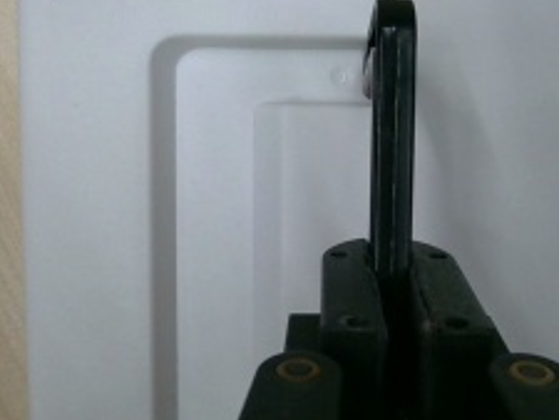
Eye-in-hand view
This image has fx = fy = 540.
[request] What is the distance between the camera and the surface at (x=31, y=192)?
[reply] That's 166 mm.
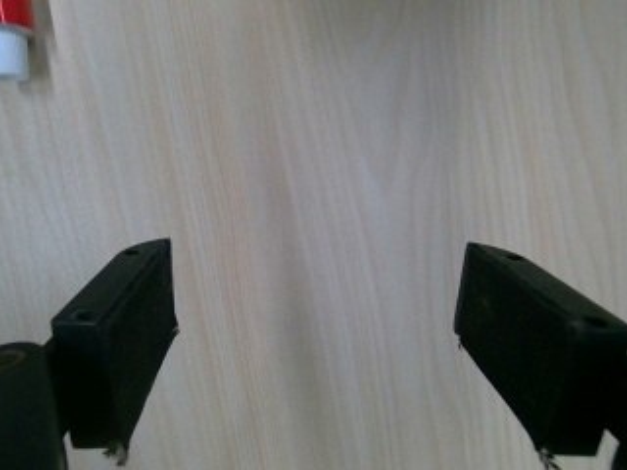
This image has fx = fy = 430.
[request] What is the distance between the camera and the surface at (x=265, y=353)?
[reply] That's 225 mm.
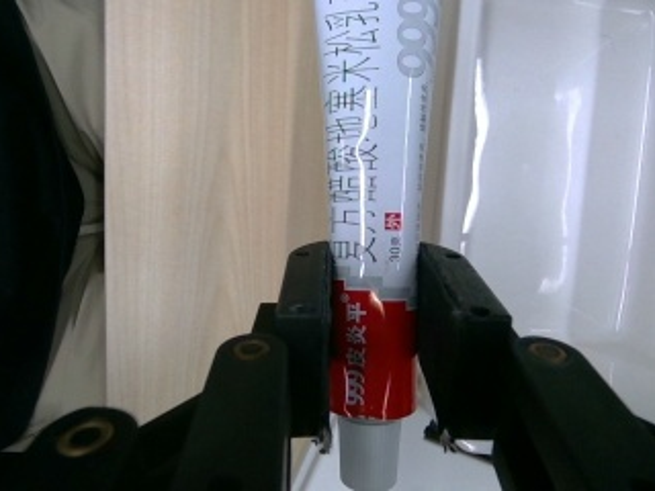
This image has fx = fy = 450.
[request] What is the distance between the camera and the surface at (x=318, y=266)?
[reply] That's 91 mm.
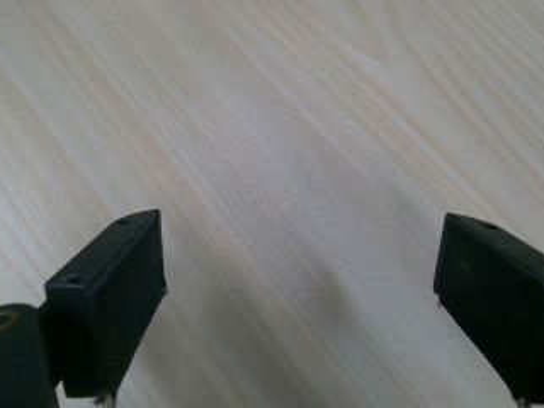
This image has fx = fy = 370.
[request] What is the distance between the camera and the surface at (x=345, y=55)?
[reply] That's 161 mm.
